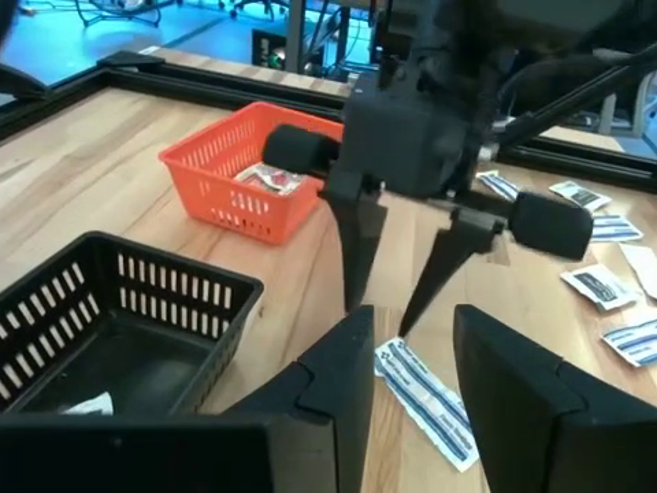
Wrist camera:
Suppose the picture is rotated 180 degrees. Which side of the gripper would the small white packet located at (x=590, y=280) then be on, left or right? left
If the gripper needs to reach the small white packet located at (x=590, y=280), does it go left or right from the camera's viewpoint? right
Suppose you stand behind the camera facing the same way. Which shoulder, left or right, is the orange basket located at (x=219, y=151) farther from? right
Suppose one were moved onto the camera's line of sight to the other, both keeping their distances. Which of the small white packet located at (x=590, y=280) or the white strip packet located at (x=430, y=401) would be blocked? the small white packet
